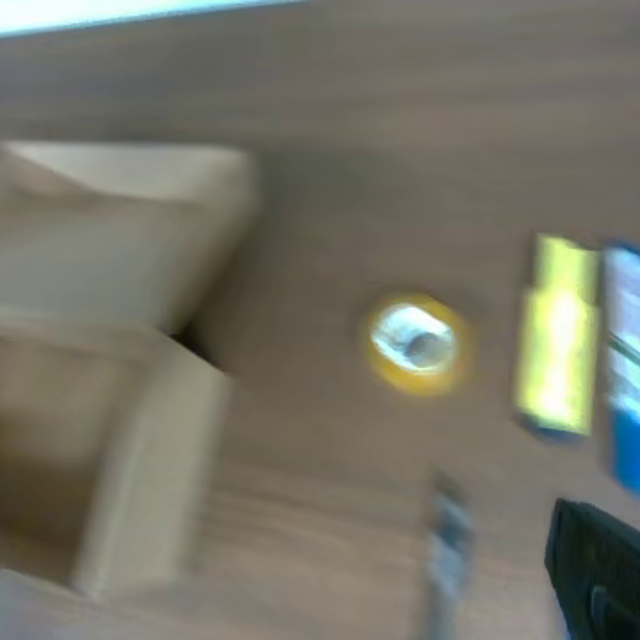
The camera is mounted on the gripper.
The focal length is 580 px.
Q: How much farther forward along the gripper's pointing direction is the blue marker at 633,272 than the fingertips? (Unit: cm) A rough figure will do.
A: 25
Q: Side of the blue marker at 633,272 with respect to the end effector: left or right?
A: right
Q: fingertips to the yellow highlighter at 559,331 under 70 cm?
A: yes
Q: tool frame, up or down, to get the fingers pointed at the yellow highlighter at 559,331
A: down
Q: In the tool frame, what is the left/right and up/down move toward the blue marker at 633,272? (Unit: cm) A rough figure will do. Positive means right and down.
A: (21, 5)
